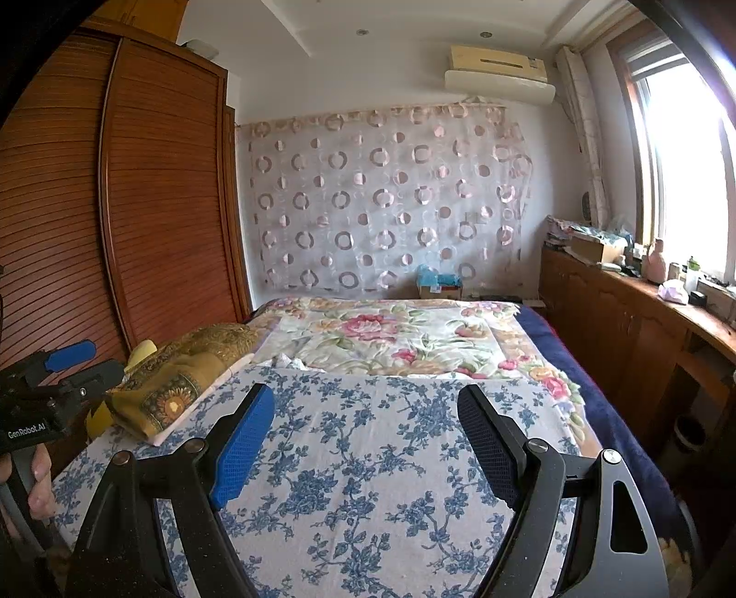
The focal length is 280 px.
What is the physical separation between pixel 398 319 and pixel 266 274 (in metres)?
1.398

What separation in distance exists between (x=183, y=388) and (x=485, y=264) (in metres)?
2.039

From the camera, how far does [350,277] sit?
2145 mm

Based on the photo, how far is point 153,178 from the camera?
0.718 metres

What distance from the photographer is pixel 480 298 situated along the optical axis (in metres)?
1.940

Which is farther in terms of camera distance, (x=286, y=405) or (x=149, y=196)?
(x=149, y=196)

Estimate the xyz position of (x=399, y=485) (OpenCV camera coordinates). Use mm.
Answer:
(35, 180, 261)

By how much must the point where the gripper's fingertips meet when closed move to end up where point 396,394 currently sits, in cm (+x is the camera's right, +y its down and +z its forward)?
(4.3, 8.2, 28.4)

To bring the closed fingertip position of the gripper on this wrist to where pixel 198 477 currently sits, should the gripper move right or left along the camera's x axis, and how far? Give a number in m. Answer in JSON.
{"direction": "left", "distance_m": 0.048}

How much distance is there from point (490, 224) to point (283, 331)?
1588 millimetres

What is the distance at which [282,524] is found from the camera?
217mm

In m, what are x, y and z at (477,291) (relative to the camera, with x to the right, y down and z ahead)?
(0.832, -0.179, 2.024)

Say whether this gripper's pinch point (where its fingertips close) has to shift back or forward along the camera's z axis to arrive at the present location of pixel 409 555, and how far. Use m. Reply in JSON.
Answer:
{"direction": "forward", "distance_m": 0.051}

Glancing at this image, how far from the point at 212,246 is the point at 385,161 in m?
1.315

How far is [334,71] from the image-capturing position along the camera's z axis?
1568 millimetres

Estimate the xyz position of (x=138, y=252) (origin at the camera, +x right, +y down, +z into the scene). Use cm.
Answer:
(-76.3, -20.9, 71.1)

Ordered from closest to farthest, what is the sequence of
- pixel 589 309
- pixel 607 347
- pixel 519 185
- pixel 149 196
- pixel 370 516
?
pixel 370 516
pixel 149 196
pixel 607 347
pixel 589 309
pixel 519 185

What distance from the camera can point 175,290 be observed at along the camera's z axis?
911mm

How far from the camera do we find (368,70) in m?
1.535

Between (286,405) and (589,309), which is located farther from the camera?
(589,309)

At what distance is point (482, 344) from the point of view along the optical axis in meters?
1.043

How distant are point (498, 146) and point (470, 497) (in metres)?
2.132

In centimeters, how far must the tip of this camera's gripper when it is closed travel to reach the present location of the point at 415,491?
19.8

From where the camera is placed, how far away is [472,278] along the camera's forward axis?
2011 millimetres

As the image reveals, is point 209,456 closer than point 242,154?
Yes

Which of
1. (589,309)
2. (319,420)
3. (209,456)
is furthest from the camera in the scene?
(589,309)

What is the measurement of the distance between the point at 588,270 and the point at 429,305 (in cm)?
98.3
